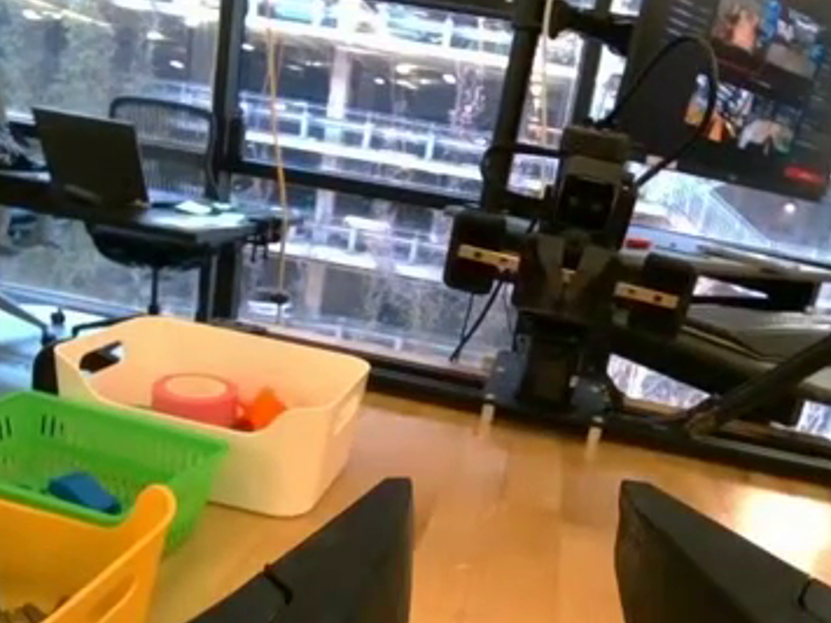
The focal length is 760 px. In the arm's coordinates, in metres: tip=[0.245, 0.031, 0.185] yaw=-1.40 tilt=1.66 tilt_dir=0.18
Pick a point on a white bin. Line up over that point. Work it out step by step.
White bin: at (285, 458)
Going straight down, the gripper lands: below the image
Gap right in the image ≈ -0.084 m
Gap up in the image ≈ 0.356 m
Image right, in the arm's axes = (cos(yaw), sin(yaw)) = (cos(-1.40), sin(-1.40)) = (0.170, -0.985)
Image up, in the arm's axes = (-sin(yaw), cos(yaw)) = (0.985, 0.170)
Move = gap right × image right + gap up × image up = -0.084 × (0.170, -0.985) + 0.356 × (0.985, 0.170) = (0.336, 0.143) m
New position = tip + move = (0.245, 0.031) + (0.336, 0.143) = (0.581, 0.174) m
Distance to move = √(0.336² + 0.143²) = 0.365 m
Lined up to begin with (within 0.02 m)? 0.365 ≥ 0.02, so no
